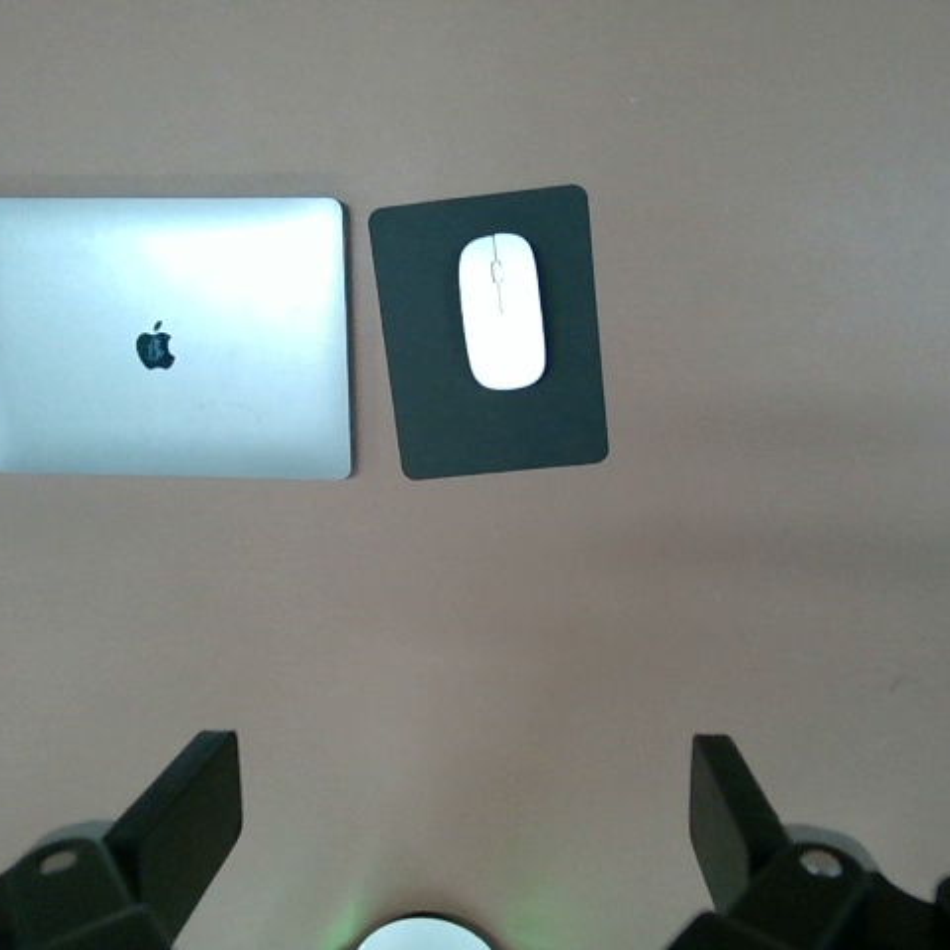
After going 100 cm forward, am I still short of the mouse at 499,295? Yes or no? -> no
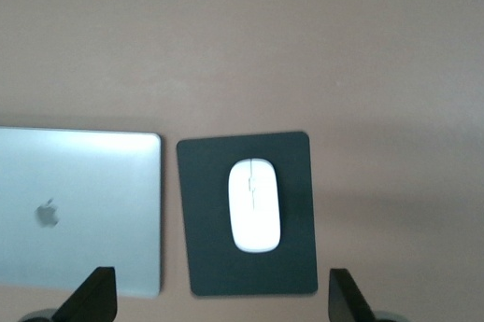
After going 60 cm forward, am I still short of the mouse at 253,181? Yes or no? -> no
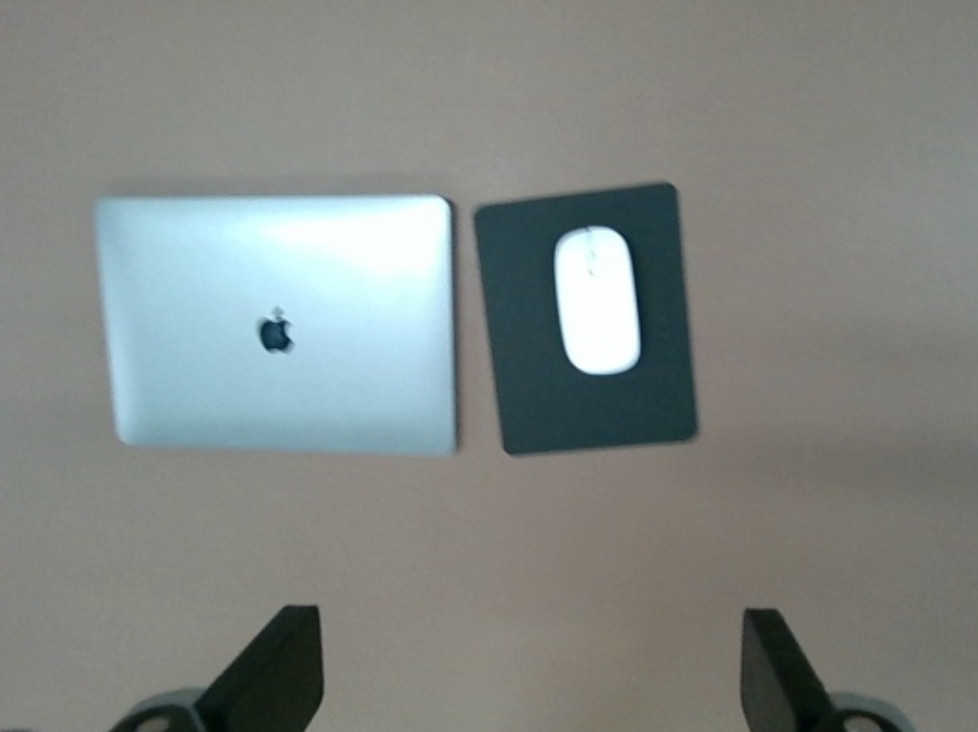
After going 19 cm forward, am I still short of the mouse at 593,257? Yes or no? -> yes
